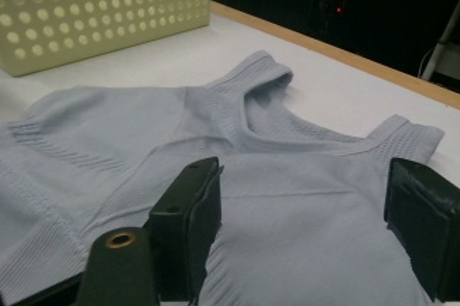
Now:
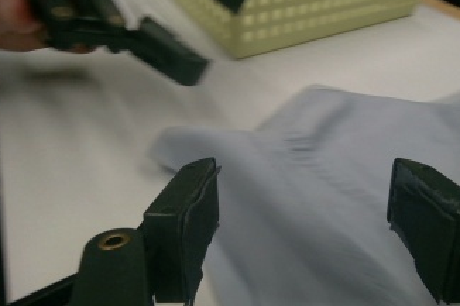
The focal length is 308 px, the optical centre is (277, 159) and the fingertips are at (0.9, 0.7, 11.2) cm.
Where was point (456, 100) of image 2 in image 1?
[216, 84]
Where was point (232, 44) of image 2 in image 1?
[4, 62]
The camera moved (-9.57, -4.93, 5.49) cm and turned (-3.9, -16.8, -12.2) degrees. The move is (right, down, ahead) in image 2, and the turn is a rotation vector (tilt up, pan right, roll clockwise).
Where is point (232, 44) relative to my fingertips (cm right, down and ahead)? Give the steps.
Same point in image 1: (4, 62)
Lens distortion: small
With the camera's turn undone = (4, 62) rotated by (3.9, 16.8, 12.2) degrees = (153, 18)
Disparity in x = 153 - 232 = -79 px
Pixels from centre = 153 - 277 = -124 px
Depth = (focal length * move right - pixels from centre * move ahead) / disparity = (308 * (-9.57) - (-124) * 5.49) / (-79) = (-2947.56 - (-680.76)) / (-79) = -2266.8 / (-79) = 28.7 cm
Right of the camera = (x - centre x) * depth / focal length = (232 - 277) * 28.7 / 308 = -4.2 cm
Down from the camera = (y - centre y) * depth / focal length = (44 - 159) * 28.7 / 308 = -10.7 cm
Offset = (right, down, depth) - fingertips = (-4.2, -10.7, 28.7) - (0.9, 0.7, 11.2) = (-5.1, -11.4, 17.5) cm
If I closed now, would that point be between the fingertips? no
